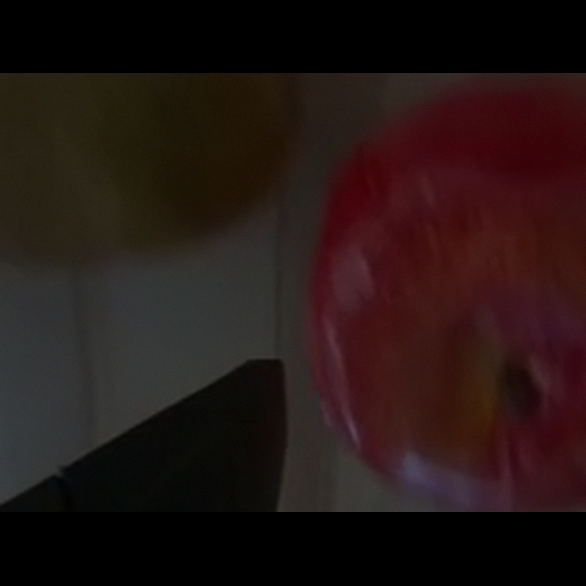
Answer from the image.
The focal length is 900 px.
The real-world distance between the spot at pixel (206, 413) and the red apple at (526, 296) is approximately 2.2 in.
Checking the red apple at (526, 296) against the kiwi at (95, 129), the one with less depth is the red apple.
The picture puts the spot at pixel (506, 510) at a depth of 5.8 in.
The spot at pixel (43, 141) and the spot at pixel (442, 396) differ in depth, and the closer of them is the spot at pixel (442, 396).
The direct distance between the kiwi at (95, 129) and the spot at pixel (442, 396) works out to 3.0 in.
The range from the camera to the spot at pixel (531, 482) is 5.5 in.
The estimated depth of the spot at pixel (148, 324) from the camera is 9.5 in.
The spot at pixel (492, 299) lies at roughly 5.2 in from the camera.
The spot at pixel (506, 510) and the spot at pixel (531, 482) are 0.3 in apart.
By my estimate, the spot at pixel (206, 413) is 3.7 in from the camera.
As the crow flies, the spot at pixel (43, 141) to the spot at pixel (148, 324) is 3.2 in.
